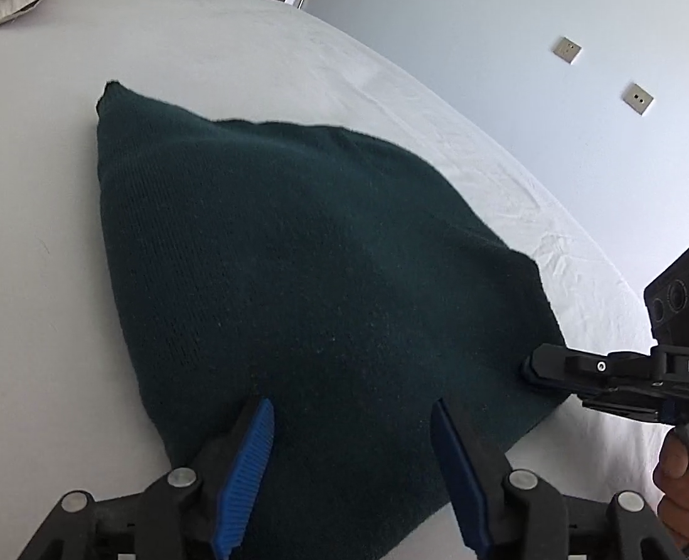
[request] What is the depth value of the surface at (284,284), in cm? Reply in plain English.
[reply] It's 15.4 centimetres away.
[request] From the surface at (304,4), how far is the surface at (191,393), in cm? Reply in plain English.
[reply] approx 282.3 centimetres
[request] Out of the surface at (304,4) and the surface at (537,83), which one is the farther away? Reply in plain English.
[reply] Looks like the surface at (304,4).
[request] Please estimate how far the surface at (109,513) lies from the surface at (116,199). [cm] Reply in plain English.
[reply] Looks like 13.2 centimetres.
[request] Checking: how far is the surface at (109,513) from my camera right now, in cm? Reply in plain English.
[reply] Somewhere near 6.1 centimetres.
[request] How far is the surface at (116,199) beyond the surface at (191,393) as seen from the camera, in cm? Reply in plain English.
[reply] 3.2 centimetres more distance.
[request] What is the distance between the camera and the surface at (91,362), in cm? Reply in plain English.
[reply] It's about 12.5 centimetres away.
